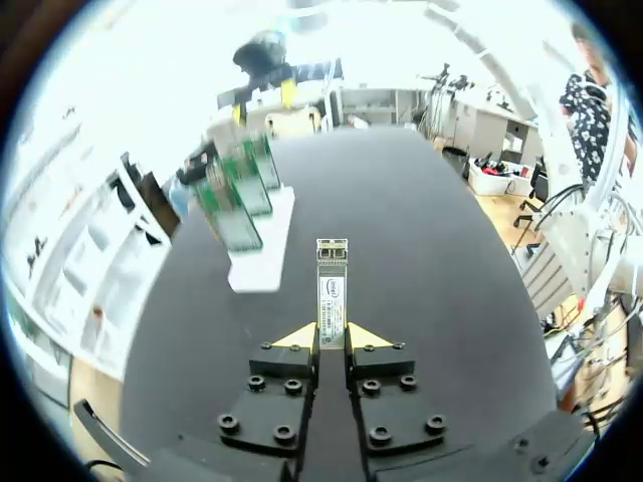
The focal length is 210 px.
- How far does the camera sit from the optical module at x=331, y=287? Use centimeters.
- Roughly 10.3 centimeters.
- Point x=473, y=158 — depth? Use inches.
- Roughly 60.2 inches.
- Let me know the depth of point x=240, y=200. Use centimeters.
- Roughly 22.9 centimeters.
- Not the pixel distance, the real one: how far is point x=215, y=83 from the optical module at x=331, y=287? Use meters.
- Roughly 3.682 meters.
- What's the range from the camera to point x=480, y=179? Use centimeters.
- Roughly 140.3 centimeters.
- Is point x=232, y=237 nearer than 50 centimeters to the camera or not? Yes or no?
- Yes.
